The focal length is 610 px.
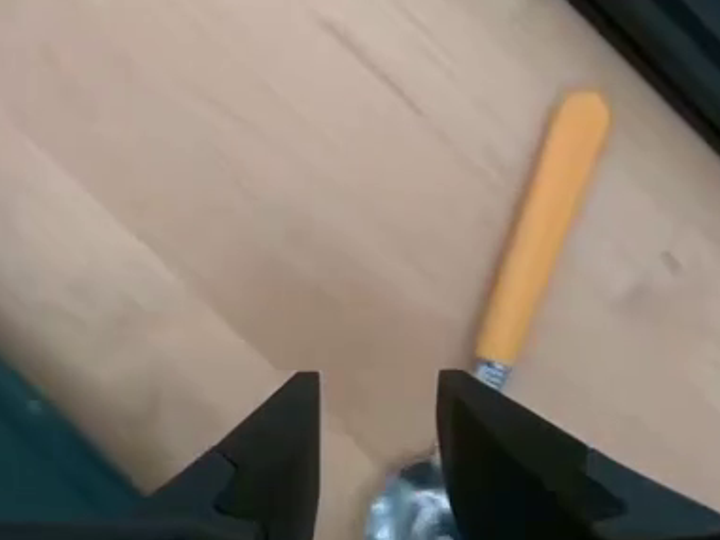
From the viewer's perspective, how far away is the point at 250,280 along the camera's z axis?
0.668 feet

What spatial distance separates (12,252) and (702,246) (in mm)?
237

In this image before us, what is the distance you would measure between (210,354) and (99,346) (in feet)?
0.12

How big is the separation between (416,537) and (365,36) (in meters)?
0.17

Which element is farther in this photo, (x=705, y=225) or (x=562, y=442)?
(x=705, y=225)

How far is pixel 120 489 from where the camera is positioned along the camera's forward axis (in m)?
0.20

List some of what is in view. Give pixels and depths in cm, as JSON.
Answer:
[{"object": "orange handle", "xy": [537, 231], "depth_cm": 20.9}, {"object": "silver bowl", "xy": [399, 514], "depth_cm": 20.1}]

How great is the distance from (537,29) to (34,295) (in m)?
0.19

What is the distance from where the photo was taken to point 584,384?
0.710 ft

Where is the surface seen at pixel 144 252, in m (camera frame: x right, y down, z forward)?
(-0.072, -0.006, 0.200)

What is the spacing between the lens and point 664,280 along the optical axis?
8.67 inches

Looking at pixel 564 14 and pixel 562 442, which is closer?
pixel 562 442

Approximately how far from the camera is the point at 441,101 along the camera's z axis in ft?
0.69

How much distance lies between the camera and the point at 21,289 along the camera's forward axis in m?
0.20

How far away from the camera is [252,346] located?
20.3 cm

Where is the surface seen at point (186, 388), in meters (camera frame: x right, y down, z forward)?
(-0.059, 0.040, 0.200)

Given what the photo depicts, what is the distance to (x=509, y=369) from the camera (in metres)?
0.21
